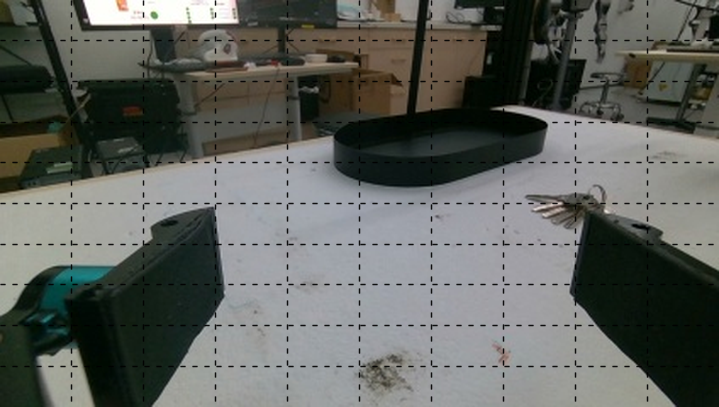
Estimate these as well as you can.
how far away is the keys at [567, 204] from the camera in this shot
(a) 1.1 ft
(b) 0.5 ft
(a)
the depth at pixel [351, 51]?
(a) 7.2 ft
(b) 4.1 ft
(a)
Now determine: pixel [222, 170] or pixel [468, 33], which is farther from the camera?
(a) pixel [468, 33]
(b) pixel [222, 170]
(a)
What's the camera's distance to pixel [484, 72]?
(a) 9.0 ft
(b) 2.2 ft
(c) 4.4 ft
(a)
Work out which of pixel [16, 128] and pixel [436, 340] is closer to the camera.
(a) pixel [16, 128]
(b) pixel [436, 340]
(b)
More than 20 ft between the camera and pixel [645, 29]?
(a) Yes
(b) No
(b)
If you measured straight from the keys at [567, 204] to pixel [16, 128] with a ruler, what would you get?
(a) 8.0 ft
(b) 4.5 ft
(a)
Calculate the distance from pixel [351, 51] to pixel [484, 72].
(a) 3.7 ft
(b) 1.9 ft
(a)
